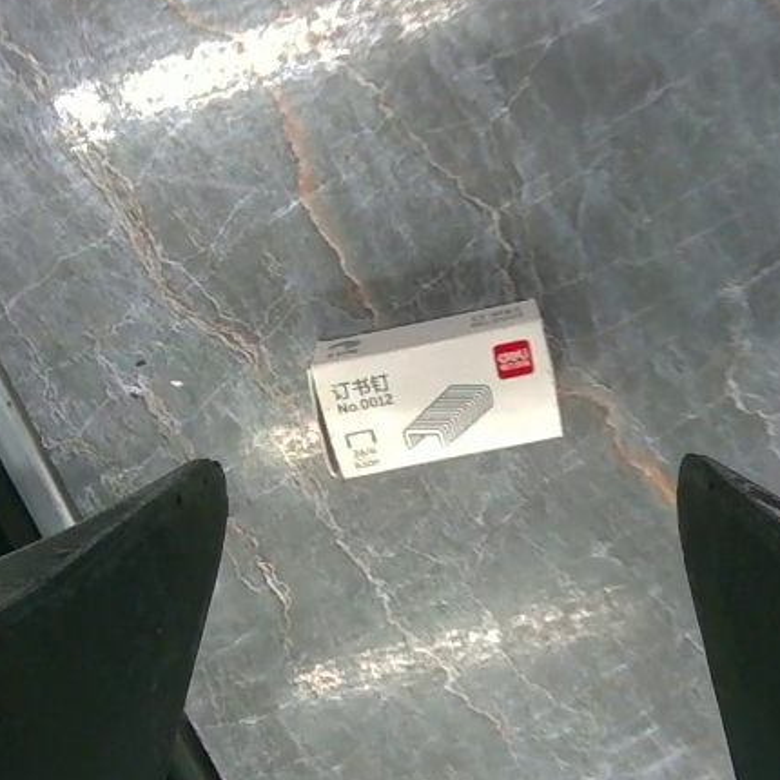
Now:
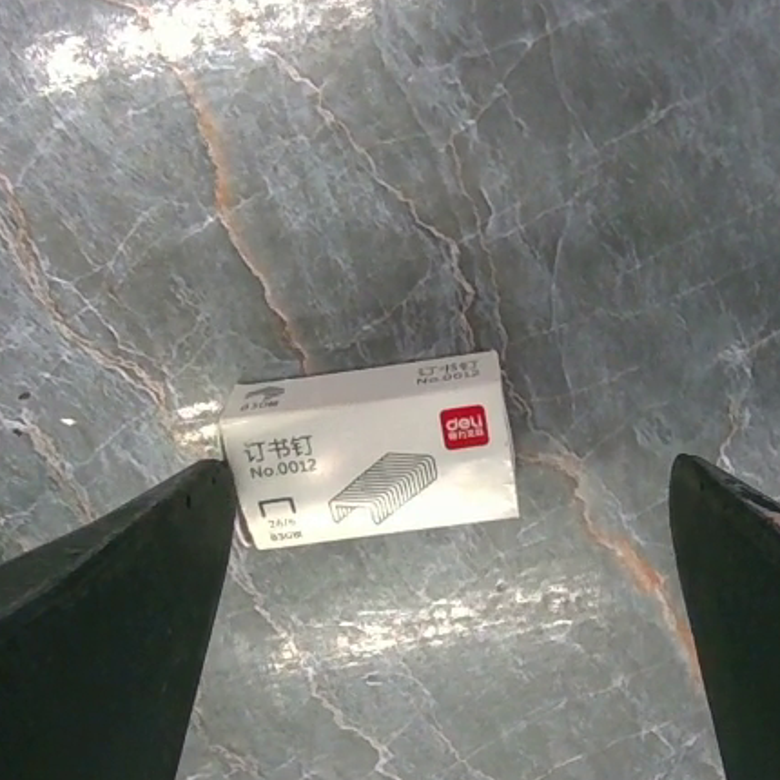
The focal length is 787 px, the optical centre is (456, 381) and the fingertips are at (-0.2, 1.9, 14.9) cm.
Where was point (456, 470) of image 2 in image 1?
[508, 396]
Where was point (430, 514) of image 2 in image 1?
[488, 438]
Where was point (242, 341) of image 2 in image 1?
[322, 305]
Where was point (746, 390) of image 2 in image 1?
[745, 321]
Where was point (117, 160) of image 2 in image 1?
[218, 159]
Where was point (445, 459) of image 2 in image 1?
[498, 388]
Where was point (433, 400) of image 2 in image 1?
[486, 338]
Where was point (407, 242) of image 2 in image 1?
[456, 212]
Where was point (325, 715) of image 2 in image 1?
[400, 639]
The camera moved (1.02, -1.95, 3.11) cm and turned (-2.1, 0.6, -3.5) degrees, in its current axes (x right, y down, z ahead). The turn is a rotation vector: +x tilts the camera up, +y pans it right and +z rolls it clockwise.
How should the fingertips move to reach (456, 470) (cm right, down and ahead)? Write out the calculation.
Same point in image 1: (508, 396)
Lens distortion: small
With the camera's turn undone = (508, 396) rotated by (2.1, -0.6, 3.5) degrees = (500, 370)
Parallax in y = 370 - 470 = -100 px
Pixels from centre = 370 - 381 = -11 px
Depth = (focal length × move down - pixels from centre × move ahead) / parallax = (787 × (-1.95) - (-11) × 3.11) / (-100) = (-1534.65 - (-34.21)) / (-100) = -1500.44 / (-100) = 15.0 cm
Right of the camera = (x - centre x) × depth / focal length = (456 - 456) × 15.0 / 787 = 0.0 cm
Down from the camera = (y - centre y) × depth / focal length = (470 - 381) × 15.0 / 787 = 1.7 cm
Offset = (right, down, depth) - fingertips = (0.0, 1.7, 15.0) - (-0.2, 1.9, 14.9) = (0.2, -0.2, 0.1) cm
If I closed now, would that point be between the fingertips? yes
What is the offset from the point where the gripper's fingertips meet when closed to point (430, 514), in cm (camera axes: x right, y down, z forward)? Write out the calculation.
Same point in image 1: (488, 438)
Lens distortion: small
With the camera's turn undone = (488, 438) rotated by (2.1, -0.6, 3.5) degrees = (477, 411)
Parallax in y = 411 - 514 = -103 px
Pixels from centre = 411 - 381 = 30 px
Depth = (focal length × move down - pixels from centre × move ahead) / parallax = (787 × (-1.95) - 30 × 3.11) / (-103) = (-1534.65 - 93.3) / (-103) = -1627.95 / (-103) = 15.8 cm
Right of the camera = (x - centre x) × depth / focal length = (430 - 456) × 15.8 / 787 = -0.5 cm
Down from the camera = (y - centre y) × depth / focal length = (514 - 381) × 15.8 / 787 = 2.7 cm
Offset = (right, down, depth) - fingertips = (-0.5, 2.7, 15.8) - (-0.2, 1.9, 14.9) = (-0.3, 0.8, 0.9) cm
If I closed now, would that point be between the fingertips? maybe
